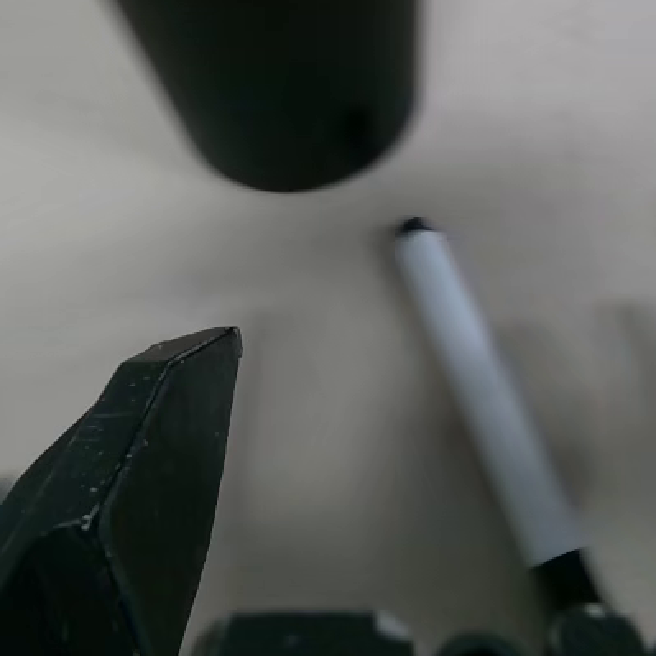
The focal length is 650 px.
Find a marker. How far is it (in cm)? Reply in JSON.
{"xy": [543, 518], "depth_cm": 9.8}
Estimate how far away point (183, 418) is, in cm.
7.6
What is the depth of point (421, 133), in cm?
14.1
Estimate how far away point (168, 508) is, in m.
0.070
